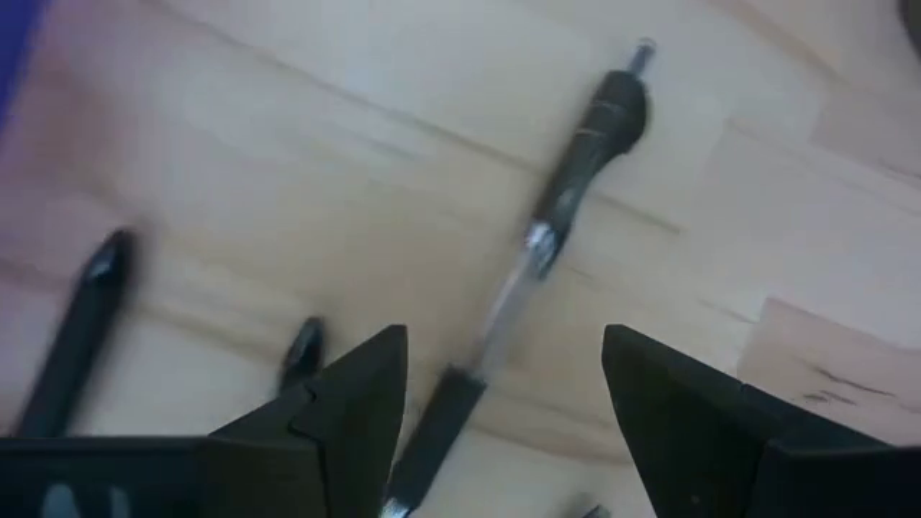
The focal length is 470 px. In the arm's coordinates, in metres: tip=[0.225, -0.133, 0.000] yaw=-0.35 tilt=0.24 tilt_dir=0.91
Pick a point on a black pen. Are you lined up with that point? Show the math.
Black pen: at (540, 259)
Going straight down, the gripper lands at: (498, 322)
Offset right in the image ~ 0.010 m
Offset up in the image ~ 0.017 m
Image right, in the arm's axes = (cos(yaw), sin(yaw)) = (cos(-0.35), sin(-0.35)) = (0.939, -0.343)
Image up, in the arm's axes = (-sin(yaw), cos(yaw)) = (0.343, 0.939)
Move = offset right * image right + offset up * image up = 0.010 * (0.939, -0.343) + 0.017 * (0.343, 0.939) = (0.015, 0.013) m
Target = tip + move = (0.225, -0.133) + (0.015, 0.013) = (0.240, -0.120) m
Length of the move = sqrt(0.015**2 + 0.013**2) = 0.01985 m
Lined up (within 0.02 m)? 0.01985 < 0.02, so yes
